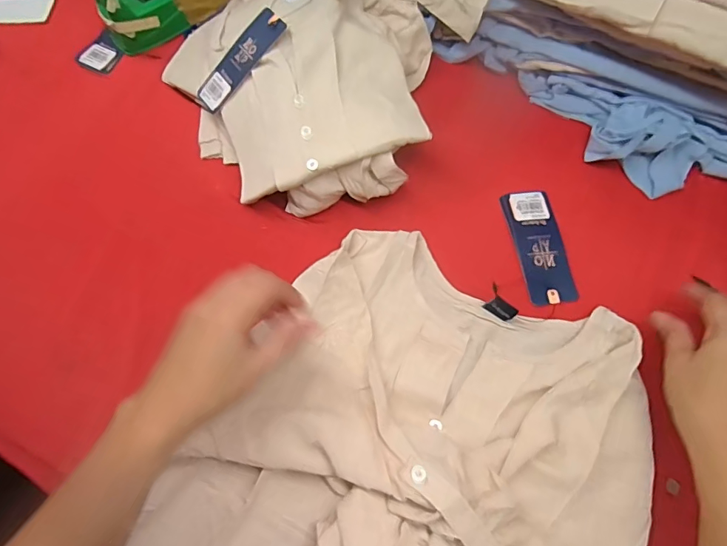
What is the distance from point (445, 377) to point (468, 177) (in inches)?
8.24

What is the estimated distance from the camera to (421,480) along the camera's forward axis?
1.084 feet

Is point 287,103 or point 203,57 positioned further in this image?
point 203,57

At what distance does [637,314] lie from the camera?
42.1cm

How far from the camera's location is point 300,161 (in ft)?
1.40

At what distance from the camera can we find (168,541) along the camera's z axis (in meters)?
0.37

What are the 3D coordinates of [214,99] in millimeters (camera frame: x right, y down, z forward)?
(-162, -189, 480)

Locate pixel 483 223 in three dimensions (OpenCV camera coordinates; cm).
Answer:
(12.2, -5.2, 46.5)

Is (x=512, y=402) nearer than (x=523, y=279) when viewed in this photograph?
Yes

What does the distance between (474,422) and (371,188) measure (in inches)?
9.07

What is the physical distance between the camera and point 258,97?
1.491ft

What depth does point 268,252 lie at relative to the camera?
1.468ft

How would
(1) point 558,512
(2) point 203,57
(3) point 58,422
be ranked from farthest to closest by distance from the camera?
(2) point 203,57, (3) point 58,422, (1) point 558,512

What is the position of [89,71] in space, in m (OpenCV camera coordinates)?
(-0.339, -0.250, 0.542)

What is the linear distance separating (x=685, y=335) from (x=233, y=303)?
34.4 cm

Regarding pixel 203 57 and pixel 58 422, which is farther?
pixel 203 57

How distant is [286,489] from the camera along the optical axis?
1.247 ft

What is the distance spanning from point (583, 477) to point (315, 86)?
0.41 meters

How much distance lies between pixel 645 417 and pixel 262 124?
1.413 feet

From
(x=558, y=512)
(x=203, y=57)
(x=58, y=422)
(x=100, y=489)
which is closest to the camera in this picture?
(x=100, y=489)

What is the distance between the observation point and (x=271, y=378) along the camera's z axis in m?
0.39

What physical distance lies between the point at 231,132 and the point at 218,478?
0.33 meters

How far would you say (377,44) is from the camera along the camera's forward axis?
46.4 centimetres
